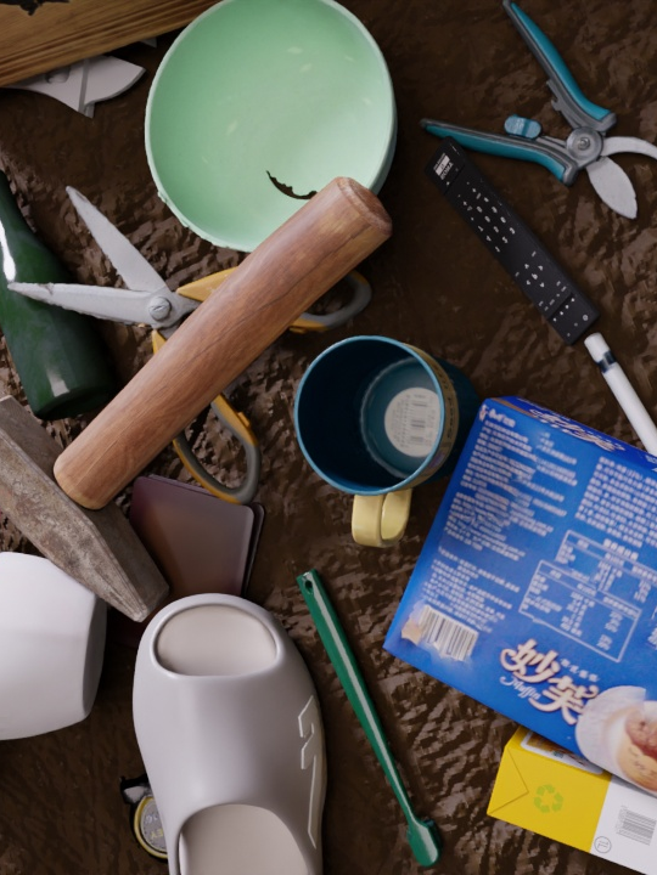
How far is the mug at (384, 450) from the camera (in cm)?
62.8
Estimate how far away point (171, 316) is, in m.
0.678
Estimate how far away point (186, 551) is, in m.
0.707
